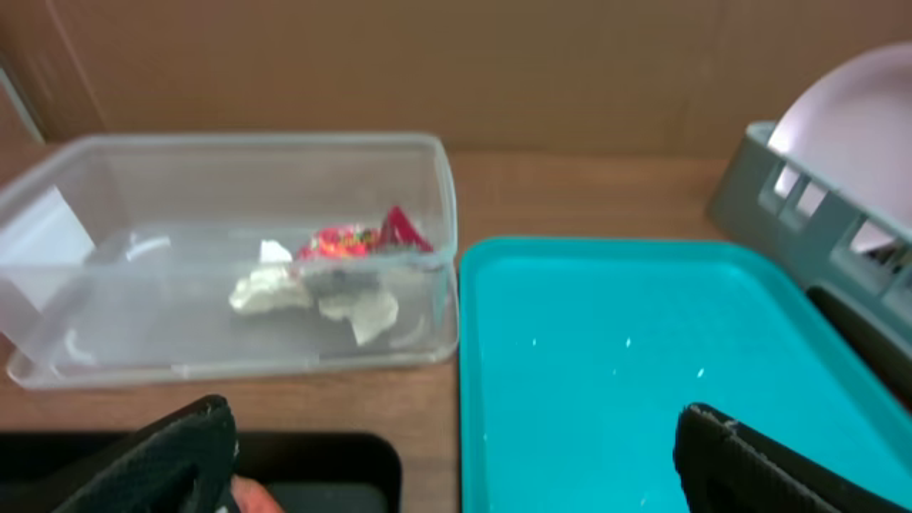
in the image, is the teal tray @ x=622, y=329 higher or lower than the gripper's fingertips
higher
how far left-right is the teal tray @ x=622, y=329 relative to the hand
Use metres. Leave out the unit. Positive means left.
-0.137
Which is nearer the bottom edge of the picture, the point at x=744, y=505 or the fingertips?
the point at x=744, y=505
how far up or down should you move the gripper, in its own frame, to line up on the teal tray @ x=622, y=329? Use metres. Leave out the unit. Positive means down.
0.151
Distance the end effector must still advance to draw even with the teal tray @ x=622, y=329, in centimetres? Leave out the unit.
24.8
